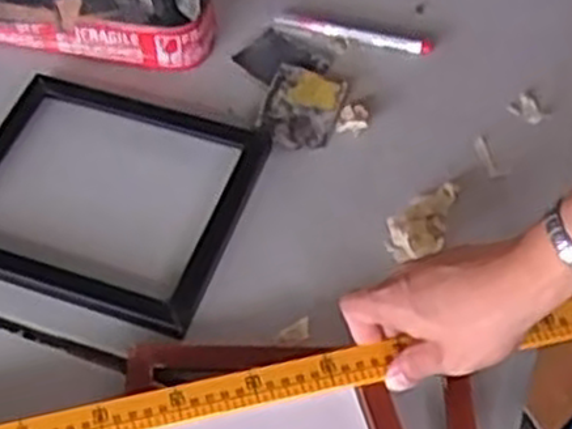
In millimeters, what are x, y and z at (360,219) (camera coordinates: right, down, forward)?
(57, 4, 746)

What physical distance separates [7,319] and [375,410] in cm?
27.2

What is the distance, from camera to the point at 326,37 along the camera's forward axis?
0.853m

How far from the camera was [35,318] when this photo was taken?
2.245 ft

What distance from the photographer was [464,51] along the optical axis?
84.7 cm

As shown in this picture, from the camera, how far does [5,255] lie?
2.306 feet

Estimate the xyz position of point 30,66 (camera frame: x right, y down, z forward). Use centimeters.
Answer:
(-23.0, -13.4, 85.5)

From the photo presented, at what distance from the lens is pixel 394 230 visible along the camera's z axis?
0.718 meters

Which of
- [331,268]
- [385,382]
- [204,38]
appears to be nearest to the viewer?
[385,382]

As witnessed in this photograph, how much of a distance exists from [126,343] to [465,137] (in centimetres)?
32.3

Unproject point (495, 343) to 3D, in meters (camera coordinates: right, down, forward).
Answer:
(0.118, 0.073, 0.556)

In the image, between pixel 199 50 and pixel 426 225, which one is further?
pixel 199 50

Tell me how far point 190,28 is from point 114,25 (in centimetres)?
6.3

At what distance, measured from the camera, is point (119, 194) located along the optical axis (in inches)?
29.43

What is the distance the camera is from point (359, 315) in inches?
24.03

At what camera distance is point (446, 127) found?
801mm

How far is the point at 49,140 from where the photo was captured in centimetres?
76.5

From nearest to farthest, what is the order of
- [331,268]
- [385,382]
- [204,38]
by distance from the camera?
[385,382]
[331,268]
[204,38]

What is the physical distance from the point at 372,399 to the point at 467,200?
0.199 meters

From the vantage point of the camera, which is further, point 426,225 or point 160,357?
point 426,225

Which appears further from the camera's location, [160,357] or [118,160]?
[118,160]

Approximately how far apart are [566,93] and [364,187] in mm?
188

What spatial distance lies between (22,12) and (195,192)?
22.4cm
